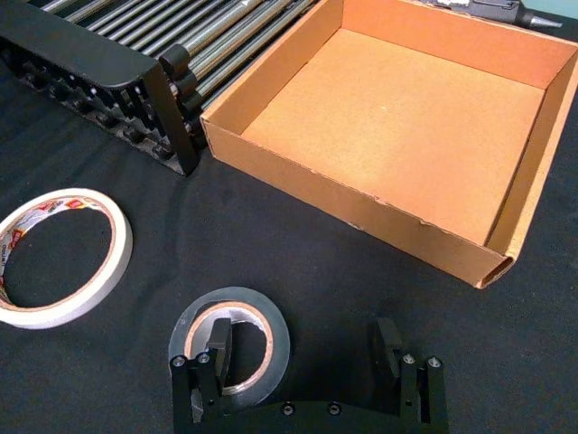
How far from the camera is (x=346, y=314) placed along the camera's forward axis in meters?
0.198

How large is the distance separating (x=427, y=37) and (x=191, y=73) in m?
0.211

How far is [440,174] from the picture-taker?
0.246 meters

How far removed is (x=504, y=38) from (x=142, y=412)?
1.156ft

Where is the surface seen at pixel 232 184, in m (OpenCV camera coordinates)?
(-0.041, -0.026, 0.250)

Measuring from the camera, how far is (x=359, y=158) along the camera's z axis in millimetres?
256

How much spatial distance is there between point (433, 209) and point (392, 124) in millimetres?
80

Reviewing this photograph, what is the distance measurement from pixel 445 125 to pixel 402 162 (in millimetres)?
52

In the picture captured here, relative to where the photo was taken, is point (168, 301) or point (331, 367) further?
point (168, 301)

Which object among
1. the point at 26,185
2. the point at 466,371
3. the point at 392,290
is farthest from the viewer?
the point at 26,185

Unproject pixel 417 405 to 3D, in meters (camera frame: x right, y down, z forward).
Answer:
(0.050, 0.073, 0.140)

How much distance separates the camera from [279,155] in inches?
8.45

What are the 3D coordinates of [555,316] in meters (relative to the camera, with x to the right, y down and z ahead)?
(0.144, 0.051, 0.192)

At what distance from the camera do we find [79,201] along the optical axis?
0.803 feet

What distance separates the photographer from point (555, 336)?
7.33 inches

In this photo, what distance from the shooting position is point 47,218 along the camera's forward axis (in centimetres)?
24.5

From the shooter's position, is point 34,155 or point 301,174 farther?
point 34,155

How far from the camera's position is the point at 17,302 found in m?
0.214

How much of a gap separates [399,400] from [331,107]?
0.715 ft

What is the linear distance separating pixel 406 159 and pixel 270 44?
0.140 meters

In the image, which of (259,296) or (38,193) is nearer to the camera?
(259,296)

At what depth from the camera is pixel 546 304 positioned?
0.641 feet

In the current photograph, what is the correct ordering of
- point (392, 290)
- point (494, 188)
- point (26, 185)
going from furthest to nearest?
point (26, 185) > point (494, 188) > point (392, 290)
